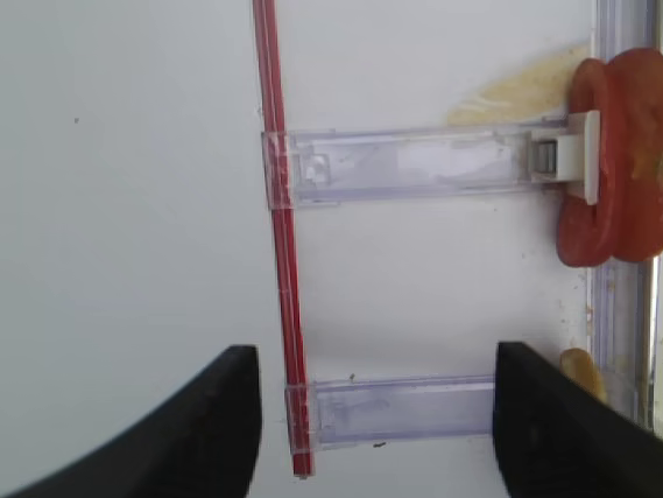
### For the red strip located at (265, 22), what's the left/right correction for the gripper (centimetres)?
5.2 cm left

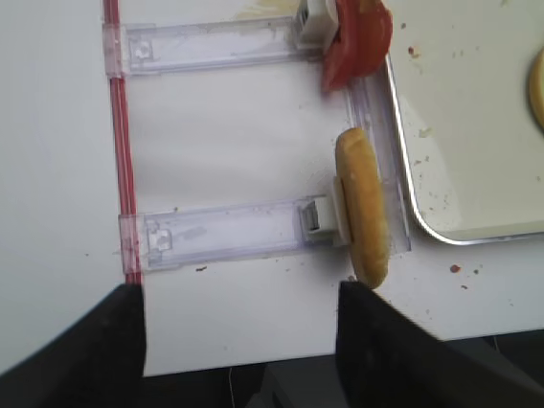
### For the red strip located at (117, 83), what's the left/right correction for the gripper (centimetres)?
8.3 cm left

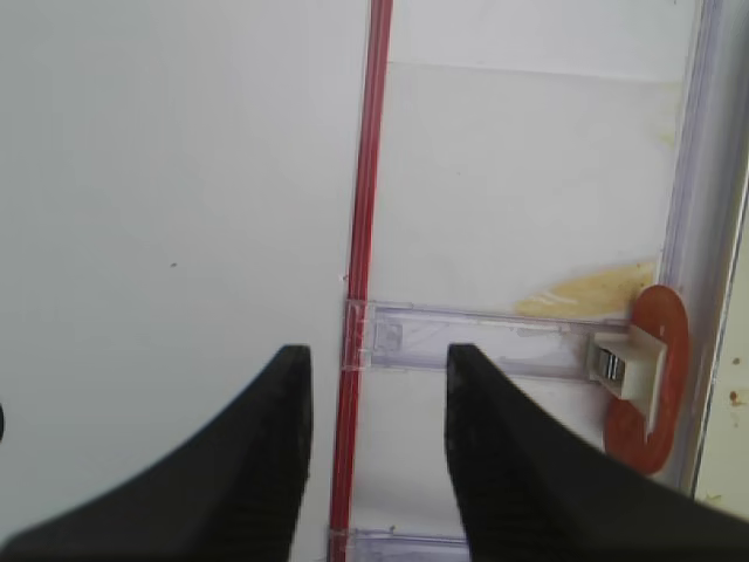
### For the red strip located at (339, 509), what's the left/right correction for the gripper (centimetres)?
2.0 cm left

